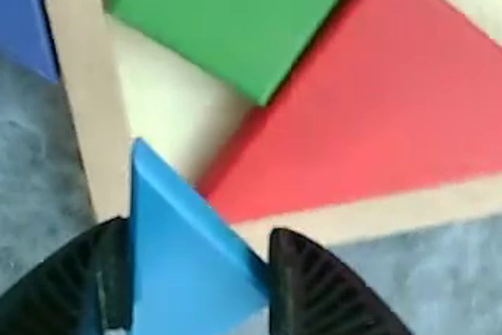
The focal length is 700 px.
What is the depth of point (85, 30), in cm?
13.0
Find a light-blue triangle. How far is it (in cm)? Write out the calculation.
Position in the image: (200, 283)
Edges: (136, 266), (267, 268)
Size in pixels = √((267 − 136)² + (268 − 266)²) = 131 px
Actual size ≈ 2.2 cm
Depth = focal length × actual size / size in pixels = 700 × 2.2 / 131 = 11.8 cm
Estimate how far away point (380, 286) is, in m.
0.17
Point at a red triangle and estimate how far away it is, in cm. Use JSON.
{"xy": [403, 98], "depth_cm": 14.3}
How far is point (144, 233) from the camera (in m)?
0.11
